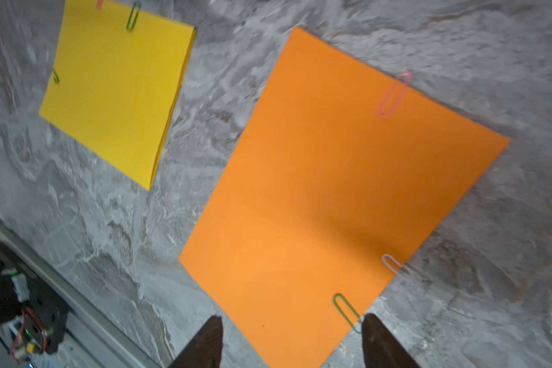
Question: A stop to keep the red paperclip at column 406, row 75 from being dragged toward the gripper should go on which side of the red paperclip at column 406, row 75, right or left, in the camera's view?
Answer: left

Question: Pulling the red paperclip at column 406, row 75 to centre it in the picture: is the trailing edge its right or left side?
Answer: right

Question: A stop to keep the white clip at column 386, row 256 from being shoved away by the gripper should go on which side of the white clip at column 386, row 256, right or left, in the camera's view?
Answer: right

